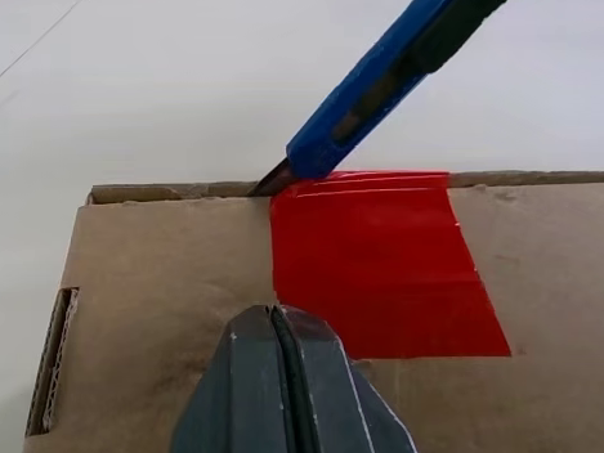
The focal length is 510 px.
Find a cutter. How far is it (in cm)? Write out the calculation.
Position in the image: (380, 84)
Edge pixels: (357, 64), (398, 103)
Size in the image = sqrt((398 - 357)^2 + (103 - 64)^2) = 57 px
Actual size: about 1.3 cm
Depth = focal length * actual size / size in the image = 510 * 1.3 / 57 = 11.6 cm
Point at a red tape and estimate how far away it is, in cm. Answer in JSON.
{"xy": [380, 269], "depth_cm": 11.7}
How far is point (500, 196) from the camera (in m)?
0.131
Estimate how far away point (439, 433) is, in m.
0.091
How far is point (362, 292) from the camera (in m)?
0.113
